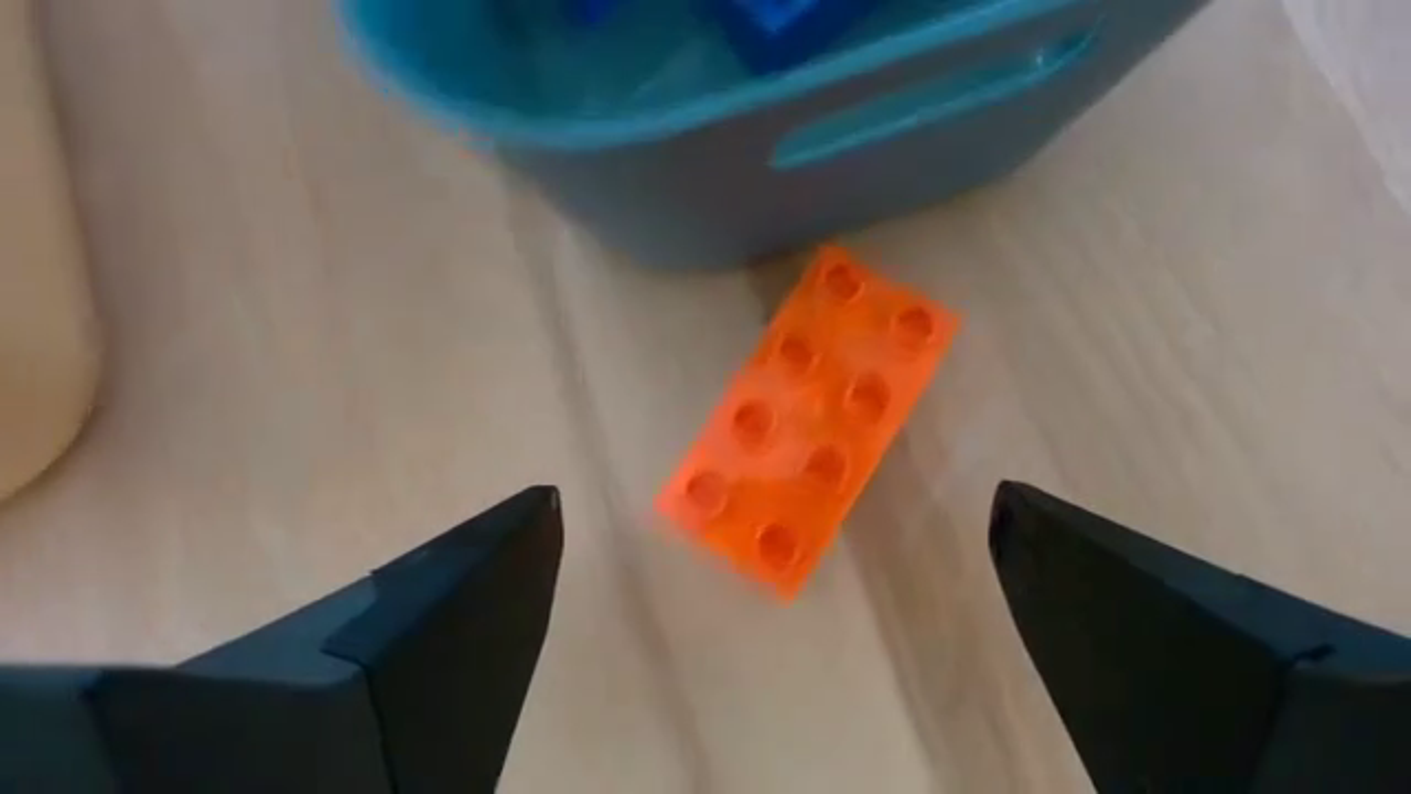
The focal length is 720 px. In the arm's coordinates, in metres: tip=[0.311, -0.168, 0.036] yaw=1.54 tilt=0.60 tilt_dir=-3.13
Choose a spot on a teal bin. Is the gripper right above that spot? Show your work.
Teal bin: at (717, 164)
Spot straight below the gripper: (770, 539)
Error right in the image ≈ -0.008 m
Error up in the image ≈ 0.048 m
Image right, in the arm's axes = (cos(yaw), sin(yaw)) = (cos(1.54), sin(1.54)) = (0.031, 1.000)
Image up, in the arm's axes = (-sin(yaw), cos(yaw)) = (-1.000, 0.031)
Move = error right · image right + error up · image up = -0.008 · (0.031, 1.000) + 0.048 · (-1.000, 0.031) = (-0.048, -0.007) m
New position = tip + move = (0.311, -0.168) + (-0.048, -0.007) = (0.263, -0.175) m
Distance to move = √((-0.048)² + (-0.007)²) = 0.049 m
Lined up (within 0.02 m)? 0.049 ≥ 0.02, so no
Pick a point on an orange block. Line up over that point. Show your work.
Orange block: at (766, 484)
Spot straight below the gripper: (770, 539)
Error right in the image ≈ 0.000 m
Error up in the image ≈ 0.011 m
Image right, in the arm's axes = (cos(yaw), sin(yaw)) = (cos(1.54), sin(1.54)) = (0.031, 1.000)
Image up, in the arm's axes = (-sin(yaw), cos(yaw)) = (-1.000, 0.031)
Move = error right · image right + error up · image up = 0.000 · (0.031, 1.000) + 0.011 · (-1.000, 0.031) = (-0.011, 0.000) m
New position = tip + move = (0.311, -0.168) + (-0.011, 0.000) = (0.300, -0.168) m
Distance to move = √((-0.011)² + 0.000²) = 0.011 m
Lined up before the move (within 0.02 m)? 0.011 < 0.02, so yes
